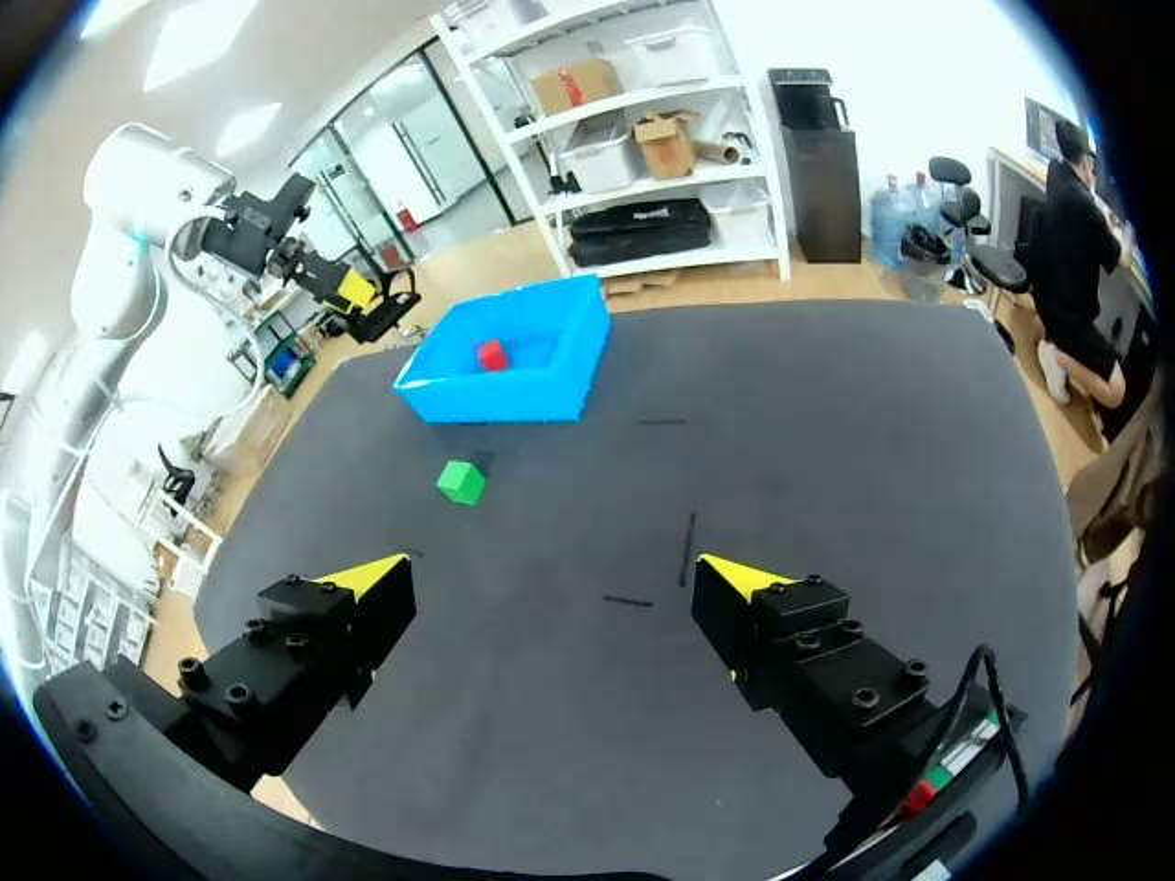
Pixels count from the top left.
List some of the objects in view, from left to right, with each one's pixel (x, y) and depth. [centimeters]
green cube: [463, 483]; 35.2 cm
red cube: [492, 356]; 47.0 cm
blue plastic bin: [553, 333]; 49.8 cm
clear plastic storage box: [603, 155]; 130.8 cm
black bag: [626, 232]; 169.8 cm
cardboard box: [665, 142]; 118.2 cm
white metal shelf: [707, 173]; 125.3 cm
white metal shelf: [713, 254]; 155.6 cm
clear plastic storage box: [738, 211]; 136.3 cm

